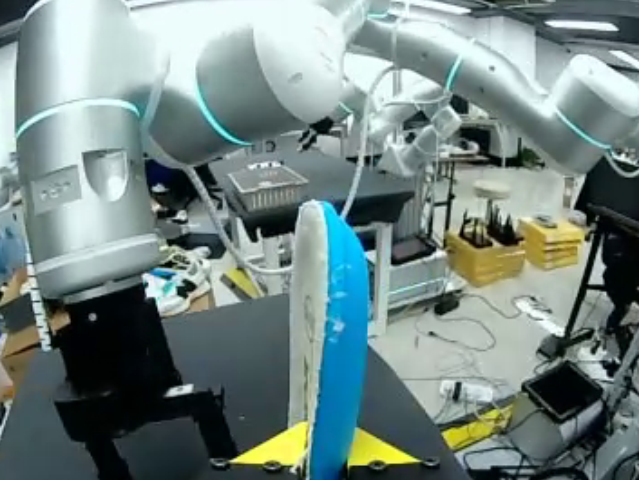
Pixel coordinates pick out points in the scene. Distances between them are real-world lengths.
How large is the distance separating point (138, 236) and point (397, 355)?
5.469ft

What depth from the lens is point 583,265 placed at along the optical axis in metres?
2.474

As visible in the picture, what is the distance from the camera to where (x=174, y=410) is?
237mm

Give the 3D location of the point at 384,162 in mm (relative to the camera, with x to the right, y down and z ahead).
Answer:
(364, -446, 2120)

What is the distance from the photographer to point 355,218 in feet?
4.850

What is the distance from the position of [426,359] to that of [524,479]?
2.669ft

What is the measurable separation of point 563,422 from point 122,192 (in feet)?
3.905

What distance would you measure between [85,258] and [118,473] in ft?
0.603

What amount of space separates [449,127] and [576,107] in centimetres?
136.3

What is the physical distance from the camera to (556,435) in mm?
865

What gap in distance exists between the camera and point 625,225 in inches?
45.64

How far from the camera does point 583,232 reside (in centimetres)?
249.0

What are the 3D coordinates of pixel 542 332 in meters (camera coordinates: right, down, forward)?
(1.220, 0.474, 1.796)

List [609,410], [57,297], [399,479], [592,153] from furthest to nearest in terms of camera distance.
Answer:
[609,410] > [592,153] > [57,297] > [399,479]

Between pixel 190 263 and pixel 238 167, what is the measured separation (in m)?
0.713

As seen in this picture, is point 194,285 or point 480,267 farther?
point 480,267

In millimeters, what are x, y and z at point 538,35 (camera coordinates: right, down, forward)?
(3749, -3740, 5225)

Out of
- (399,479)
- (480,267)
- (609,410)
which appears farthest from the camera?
(480,267)

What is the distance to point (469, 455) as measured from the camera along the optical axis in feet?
3.472

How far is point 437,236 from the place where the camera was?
2.480 meters

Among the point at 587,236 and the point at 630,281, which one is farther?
the point at 587,236

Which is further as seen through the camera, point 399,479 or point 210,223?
point 210,223

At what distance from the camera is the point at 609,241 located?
1572 millimetres
